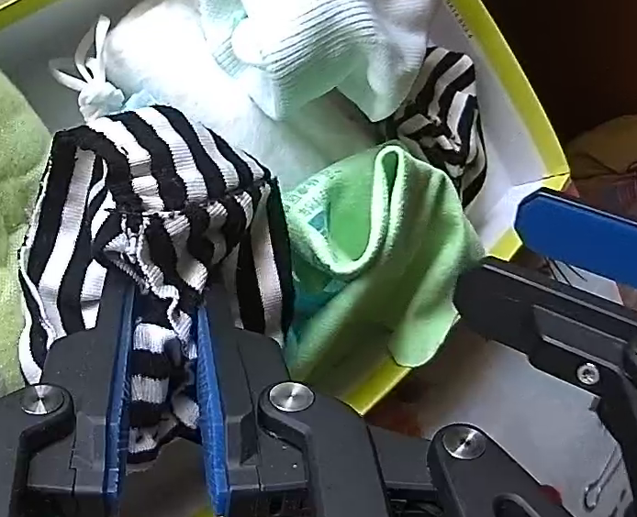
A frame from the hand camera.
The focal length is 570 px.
quick check: point (481, 392) or point (347, 33) closer to cam?
[A] point (347, 33)
[B] point (481, 392)
Answer: [A] point (347, 33)
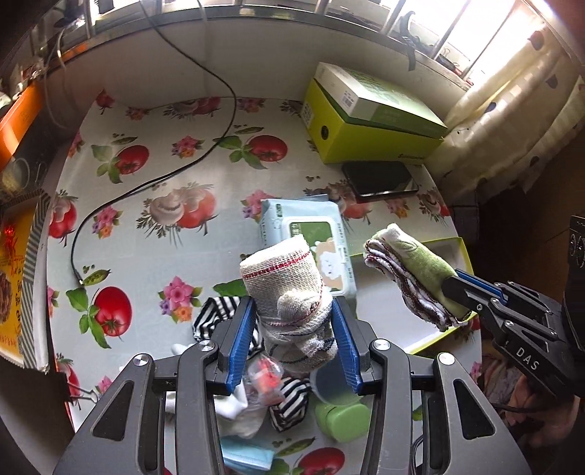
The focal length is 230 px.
quick check: point (388, 311) or point (306, 98) closer to cam?
[A] point (388, 311)
[B] point (306, 98)
Answer: [A] point (388, 311)
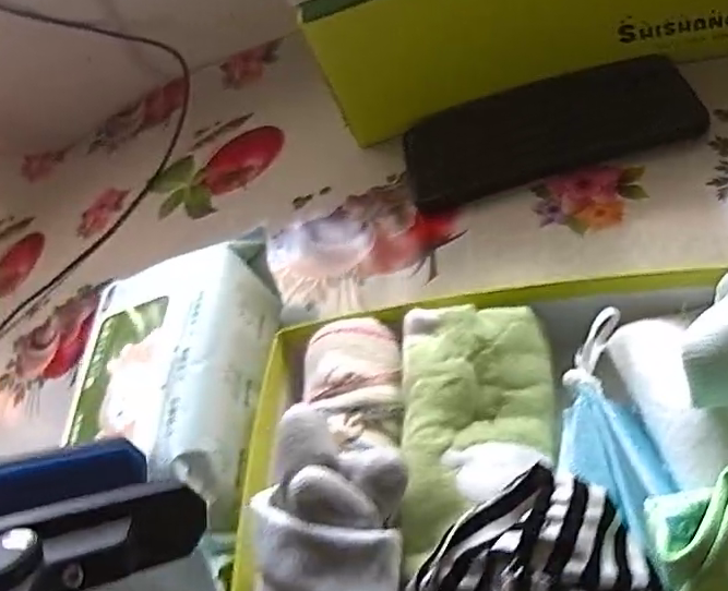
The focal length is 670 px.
quick check: point (537, 413) or point (254, 341) closer to cam?
[A] point (537, 413)
[B] point (254, 341)
Answer: [A] point (537, 413)
